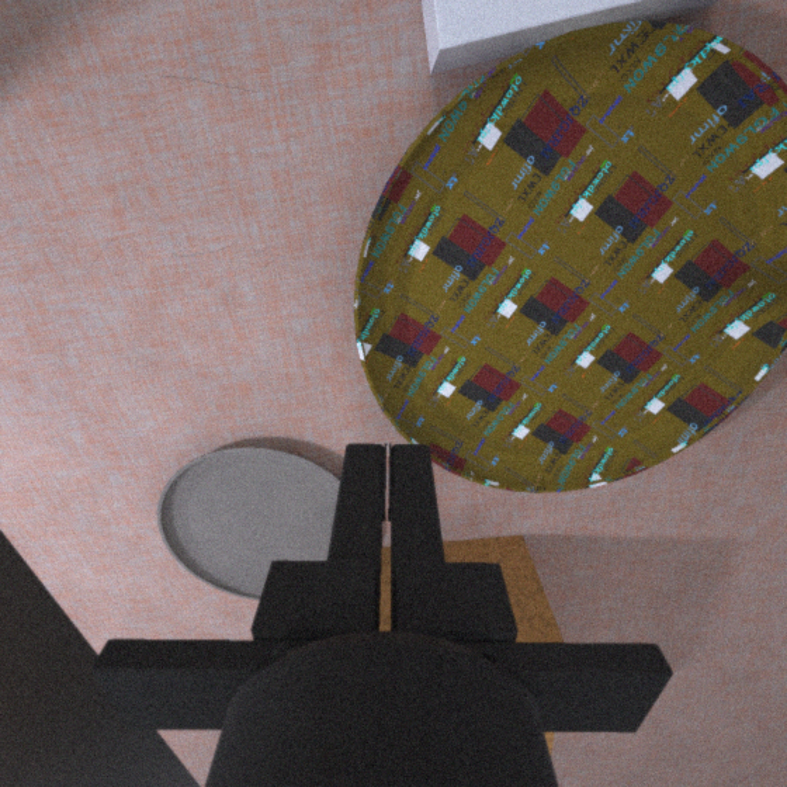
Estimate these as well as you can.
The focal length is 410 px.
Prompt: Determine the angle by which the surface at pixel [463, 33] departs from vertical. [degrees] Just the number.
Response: 89

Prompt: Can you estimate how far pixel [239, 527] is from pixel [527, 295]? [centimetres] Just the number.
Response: 25

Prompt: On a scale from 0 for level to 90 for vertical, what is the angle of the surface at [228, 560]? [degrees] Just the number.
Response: 1

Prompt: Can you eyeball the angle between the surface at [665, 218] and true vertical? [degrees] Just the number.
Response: 90

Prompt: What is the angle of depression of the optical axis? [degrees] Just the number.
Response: 63

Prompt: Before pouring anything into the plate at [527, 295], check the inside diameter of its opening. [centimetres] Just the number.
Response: 23

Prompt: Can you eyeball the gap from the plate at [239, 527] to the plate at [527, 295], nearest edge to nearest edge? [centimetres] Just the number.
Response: 6

